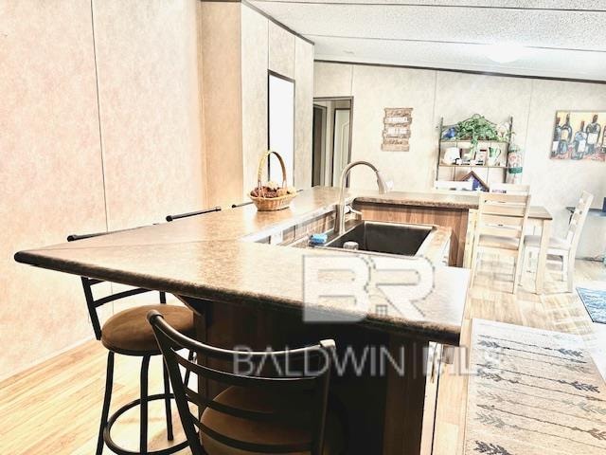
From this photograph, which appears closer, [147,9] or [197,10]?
[147,9]

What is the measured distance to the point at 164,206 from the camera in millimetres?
3533

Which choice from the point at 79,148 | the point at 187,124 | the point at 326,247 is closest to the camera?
the point at 326,247

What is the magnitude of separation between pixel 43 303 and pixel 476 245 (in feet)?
12.1

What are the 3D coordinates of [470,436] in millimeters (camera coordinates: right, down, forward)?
(831, 1038, 2217)

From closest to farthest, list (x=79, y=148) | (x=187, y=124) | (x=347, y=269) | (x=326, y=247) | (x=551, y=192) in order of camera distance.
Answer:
(x=347, y=269)
(x=326, y=247)
(x=79, y=148)
(x=187, y=124)
(x=551, y=192)

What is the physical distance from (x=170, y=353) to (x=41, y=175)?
2060 millimetres

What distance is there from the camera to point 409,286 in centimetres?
115

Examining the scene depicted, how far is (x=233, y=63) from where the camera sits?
3.80 metres

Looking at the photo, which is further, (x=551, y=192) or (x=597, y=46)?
(x=551, y=192)

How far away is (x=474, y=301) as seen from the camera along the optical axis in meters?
4.13

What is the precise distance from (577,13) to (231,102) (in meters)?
2.69

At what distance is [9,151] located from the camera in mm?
2393

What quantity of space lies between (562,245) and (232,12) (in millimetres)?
3844

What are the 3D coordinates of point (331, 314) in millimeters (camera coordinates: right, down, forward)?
(66, 197, 1013)

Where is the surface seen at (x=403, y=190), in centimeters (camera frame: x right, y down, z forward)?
(145, -54, 641)

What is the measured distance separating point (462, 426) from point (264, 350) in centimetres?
148

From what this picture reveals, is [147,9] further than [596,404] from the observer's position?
Yes

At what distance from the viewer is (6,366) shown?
249 cm

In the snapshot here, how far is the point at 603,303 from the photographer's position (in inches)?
163

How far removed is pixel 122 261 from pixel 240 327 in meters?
0.41

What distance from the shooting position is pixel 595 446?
84.2 inches

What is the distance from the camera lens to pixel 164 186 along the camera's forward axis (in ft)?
11.5
